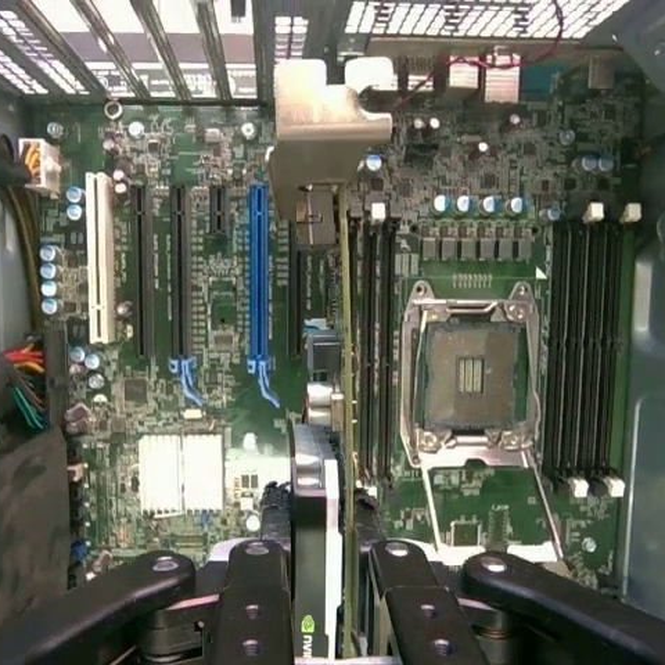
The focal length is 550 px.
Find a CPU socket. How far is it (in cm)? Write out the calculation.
Location: (467, 352)
Endpoints: (469, 301), (469, 459)
Span in pixels = 459 - 301 = 158 px
Real span: about 8.6 cm
Depth = focal length * real span / span in pixels = 550 * 8.6 / 158 = 29.9 cm
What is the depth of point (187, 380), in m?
0.288
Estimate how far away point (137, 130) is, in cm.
28.2
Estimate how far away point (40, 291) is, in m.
0.287
